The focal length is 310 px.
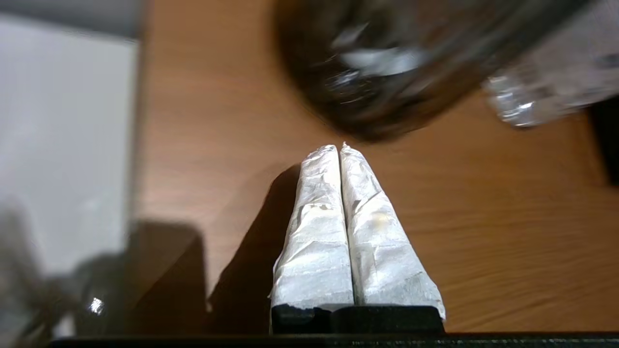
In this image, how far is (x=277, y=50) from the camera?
155mm

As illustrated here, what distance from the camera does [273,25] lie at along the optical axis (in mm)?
157

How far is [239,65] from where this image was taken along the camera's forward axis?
0.14m

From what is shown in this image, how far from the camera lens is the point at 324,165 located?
107 millimetres

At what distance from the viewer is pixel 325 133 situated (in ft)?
0.54

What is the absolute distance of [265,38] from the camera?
153mm

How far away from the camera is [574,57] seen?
0.20 metres

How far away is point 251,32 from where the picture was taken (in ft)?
0.49

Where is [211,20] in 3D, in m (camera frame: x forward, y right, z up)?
(0.143, -0.047, 0.072)

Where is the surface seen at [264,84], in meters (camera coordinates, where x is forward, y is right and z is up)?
(0.149, -0.023, 0.044)

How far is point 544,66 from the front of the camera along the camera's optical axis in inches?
8.36
